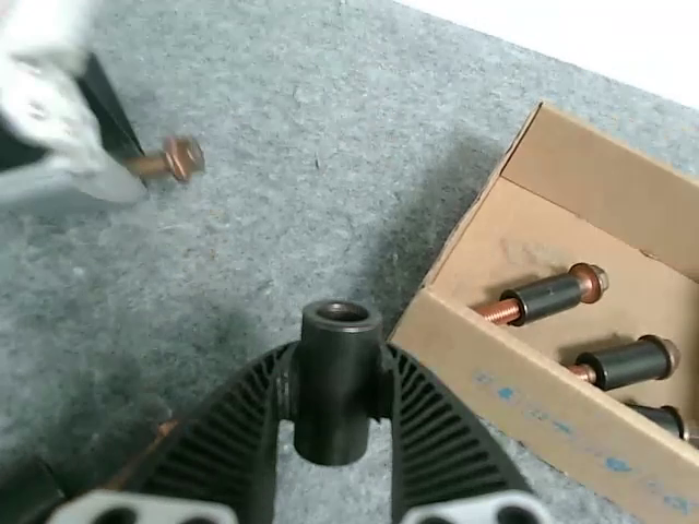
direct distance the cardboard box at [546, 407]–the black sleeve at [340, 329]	9.8 centimeters.
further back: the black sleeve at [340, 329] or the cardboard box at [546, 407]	The cardboard box.
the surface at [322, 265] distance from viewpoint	22.4 centimeters.
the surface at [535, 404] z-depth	17.1 centimeters.
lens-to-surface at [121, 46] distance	28.5 centimeters.
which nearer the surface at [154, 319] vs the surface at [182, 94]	The surface at [154, 319].
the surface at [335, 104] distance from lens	29.7 centimeters.
